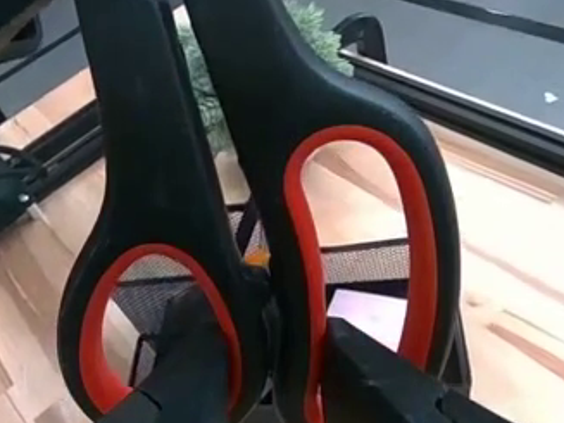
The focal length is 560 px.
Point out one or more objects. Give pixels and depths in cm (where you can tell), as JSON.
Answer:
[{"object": "scissors", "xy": [252, 206]}, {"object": "organizer", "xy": [357, 304], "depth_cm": 38.4}]

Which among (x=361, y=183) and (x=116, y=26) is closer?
(x=116, y=26)

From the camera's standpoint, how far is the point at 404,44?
209.6 centimetres

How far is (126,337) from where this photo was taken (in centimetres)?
41.6

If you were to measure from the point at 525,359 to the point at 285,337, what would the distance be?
0.962 ft

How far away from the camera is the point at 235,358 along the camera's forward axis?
0.10 metres

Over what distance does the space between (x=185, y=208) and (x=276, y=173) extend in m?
0.02

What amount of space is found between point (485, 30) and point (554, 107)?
46.3 centimetres

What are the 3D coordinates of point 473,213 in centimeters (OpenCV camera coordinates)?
(14.0, 0.2, 43.0)

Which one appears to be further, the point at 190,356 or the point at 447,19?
the point at 447,19

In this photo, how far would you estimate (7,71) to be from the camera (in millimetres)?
2516

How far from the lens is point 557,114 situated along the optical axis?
5.627 ft

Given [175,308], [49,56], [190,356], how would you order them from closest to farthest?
[190,356] < [175,308] < [49,56]

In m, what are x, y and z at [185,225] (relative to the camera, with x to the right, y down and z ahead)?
(-0.017, 0.002, 0.096)

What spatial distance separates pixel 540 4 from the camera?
209.3 centimetres

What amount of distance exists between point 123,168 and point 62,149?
54.3cm

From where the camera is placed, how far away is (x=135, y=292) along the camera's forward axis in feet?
1.11

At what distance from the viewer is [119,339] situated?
0.42m
